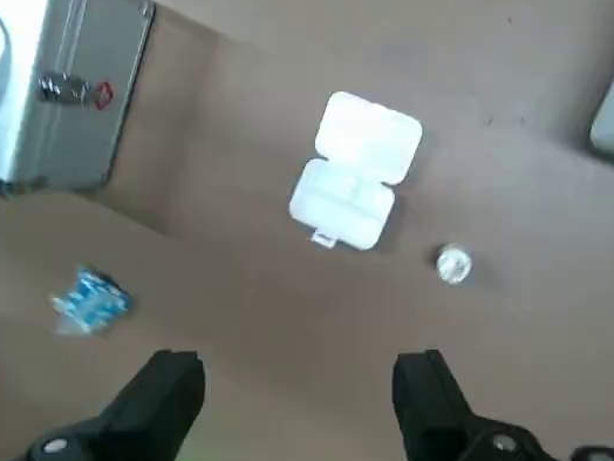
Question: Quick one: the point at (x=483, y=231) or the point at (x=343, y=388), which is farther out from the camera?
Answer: The point at (x=343, y=388).

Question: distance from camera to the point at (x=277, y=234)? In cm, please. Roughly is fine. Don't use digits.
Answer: Fifty-seven centimetres.

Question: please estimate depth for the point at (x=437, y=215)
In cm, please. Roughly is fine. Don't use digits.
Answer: Fifty-one centimetres.

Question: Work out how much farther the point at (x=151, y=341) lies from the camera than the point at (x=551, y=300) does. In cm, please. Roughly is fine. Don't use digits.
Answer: Sixteen centimetres.

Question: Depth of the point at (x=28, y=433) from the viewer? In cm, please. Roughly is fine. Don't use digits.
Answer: Seventy-five centimetres.

